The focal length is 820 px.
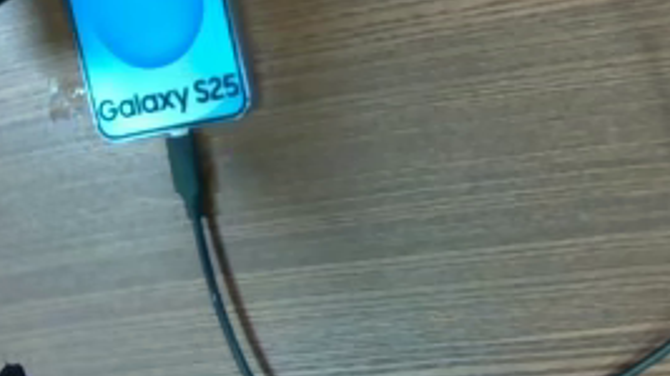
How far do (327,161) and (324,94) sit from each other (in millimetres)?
26

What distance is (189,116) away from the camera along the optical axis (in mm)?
326

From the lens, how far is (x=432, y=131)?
11.91 inches

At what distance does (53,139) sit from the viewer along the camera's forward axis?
0.359 metres

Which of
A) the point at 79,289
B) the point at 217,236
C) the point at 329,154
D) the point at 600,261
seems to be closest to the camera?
the point at 600,261

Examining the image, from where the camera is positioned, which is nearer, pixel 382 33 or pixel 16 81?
pixel 382 33

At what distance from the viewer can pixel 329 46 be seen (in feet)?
1.014

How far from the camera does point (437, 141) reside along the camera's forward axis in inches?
11.92

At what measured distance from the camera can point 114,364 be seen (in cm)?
37.2

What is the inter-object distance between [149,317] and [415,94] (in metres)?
0.152

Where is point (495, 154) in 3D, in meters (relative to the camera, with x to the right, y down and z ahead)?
(0.060, -0.013, 0.296)

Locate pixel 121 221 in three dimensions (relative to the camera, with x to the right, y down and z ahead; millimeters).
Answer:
(-88, 13, 356)

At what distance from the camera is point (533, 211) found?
29.6 centimetres

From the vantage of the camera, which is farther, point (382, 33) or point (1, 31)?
point (1, 31)

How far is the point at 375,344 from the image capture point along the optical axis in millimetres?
328

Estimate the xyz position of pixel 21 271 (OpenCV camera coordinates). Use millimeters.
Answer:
(-136, 36, 378)

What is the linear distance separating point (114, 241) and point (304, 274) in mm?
86

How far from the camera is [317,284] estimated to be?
0.331 m

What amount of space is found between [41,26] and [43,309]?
124 millimetres

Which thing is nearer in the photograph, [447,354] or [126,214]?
[447,354]

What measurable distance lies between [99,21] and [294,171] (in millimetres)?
98

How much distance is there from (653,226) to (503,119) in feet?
0.217

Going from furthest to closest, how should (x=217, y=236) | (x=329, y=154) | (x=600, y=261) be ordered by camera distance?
(x=217, y=236) → (x=329, y=154) → (x=600, y=261)
